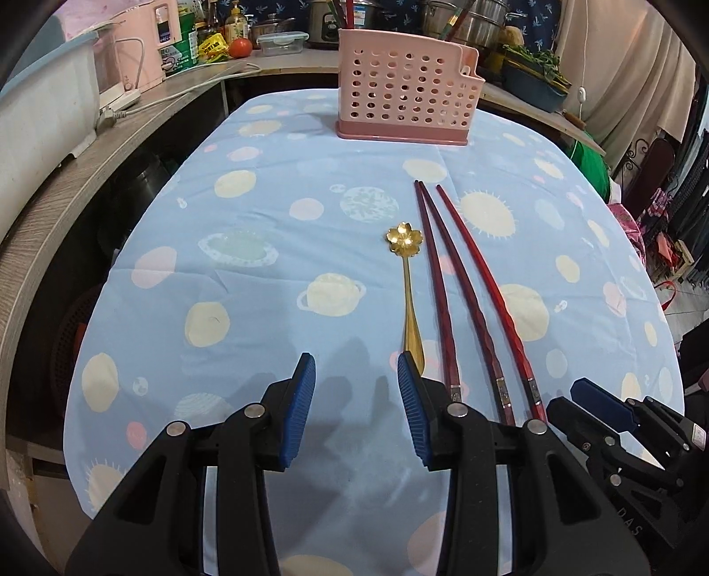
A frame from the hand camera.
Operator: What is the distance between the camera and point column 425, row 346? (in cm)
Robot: That's 16.6 cm.
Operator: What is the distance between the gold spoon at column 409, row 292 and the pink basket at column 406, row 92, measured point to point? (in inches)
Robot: About 9.7 in apart.
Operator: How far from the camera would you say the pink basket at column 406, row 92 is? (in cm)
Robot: It's roughly 25.9 cm from the lens.
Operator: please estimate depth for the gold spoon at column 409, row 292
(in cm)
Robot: Depth: 18.8 cm.
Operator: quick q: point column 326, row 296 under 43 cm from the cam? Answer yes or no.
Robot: Yes
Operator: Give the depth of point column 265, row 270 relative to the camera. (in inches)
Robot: It's about 7.5 in away.
